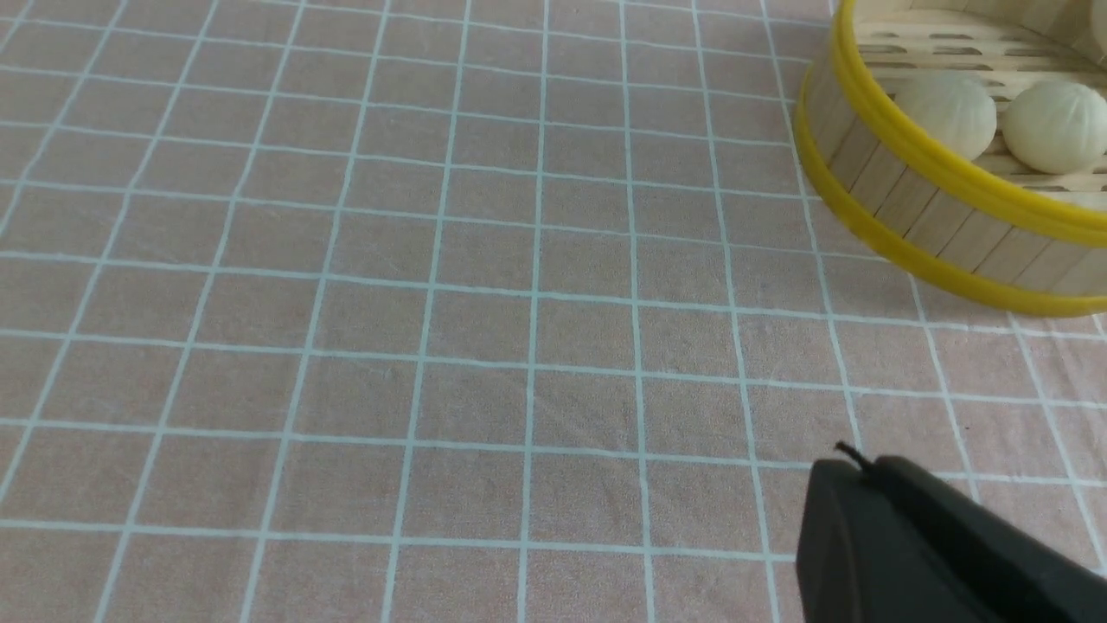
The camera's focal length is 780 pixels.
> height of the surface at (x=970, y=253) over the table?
27 mm
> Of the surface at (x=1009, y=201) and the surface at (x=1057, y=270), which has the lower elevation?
The surface at (x=1057, y=270)
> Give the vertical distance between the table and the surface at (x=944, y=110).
61 mm
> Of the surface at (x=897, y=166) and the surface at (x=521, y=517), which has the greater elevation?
The surface at (x=897, y=166)
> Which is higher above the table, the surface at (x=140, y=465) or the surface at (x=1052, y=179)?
The surface at (x=1052, y=179)
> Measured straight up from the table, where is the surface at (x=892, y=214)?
24 mm
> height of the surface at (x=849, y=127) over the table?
43 mm
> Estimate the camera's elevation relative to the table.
294 mm
